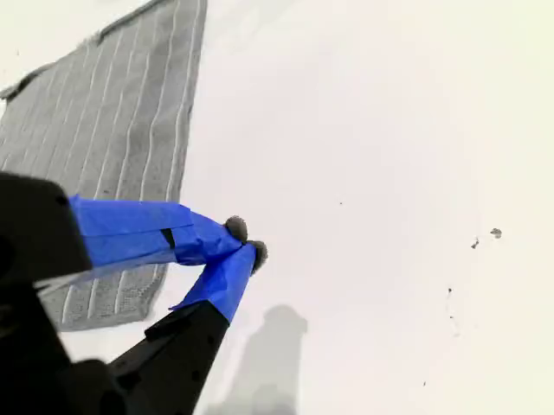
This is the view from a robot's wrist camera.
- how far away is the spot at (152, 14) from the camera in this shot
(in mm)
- About 373 mm from the camera.
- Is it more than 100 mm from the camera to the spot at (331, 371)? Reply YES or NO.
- YES
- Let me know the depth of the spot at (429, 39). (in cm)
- Around 19.9 cm.
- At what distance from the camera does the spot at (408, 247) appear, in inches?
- About 6.6 in.
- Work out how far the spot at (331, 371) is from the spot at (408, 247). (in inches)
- ~2.4 in
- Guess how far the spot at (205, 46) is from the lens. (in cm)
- Maybe 30.0 cm.
